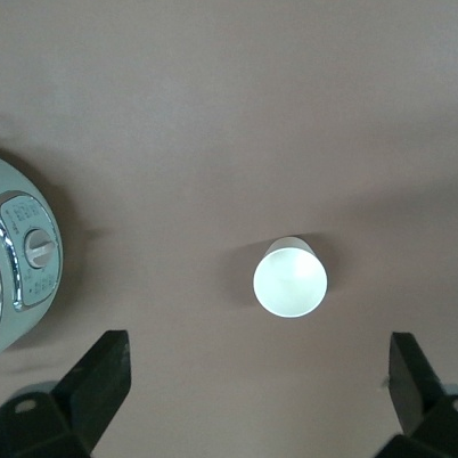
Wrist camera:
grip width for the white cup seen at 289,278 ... 7.7 cm
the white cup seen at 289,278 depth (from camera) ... 45.9 cm
